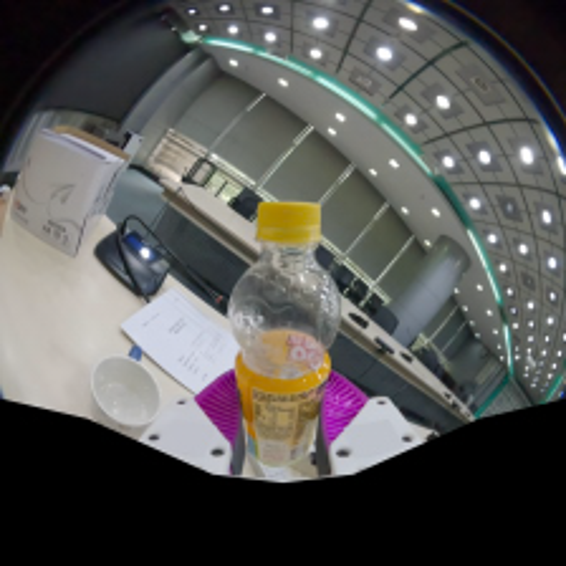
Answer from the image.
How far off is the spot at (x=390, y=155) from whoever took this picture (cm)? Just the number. 297.4
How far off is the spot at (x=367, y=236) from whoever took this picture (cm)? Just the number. 549.2
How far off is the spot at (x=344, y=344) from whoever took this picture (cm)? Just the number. 194.7
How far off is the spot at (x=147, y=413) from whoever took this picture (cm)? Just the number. 21.2
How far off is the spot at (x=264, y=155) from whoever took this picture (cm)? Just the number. 434.8
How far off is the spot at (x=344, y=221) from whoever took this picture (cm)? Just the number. 526.7
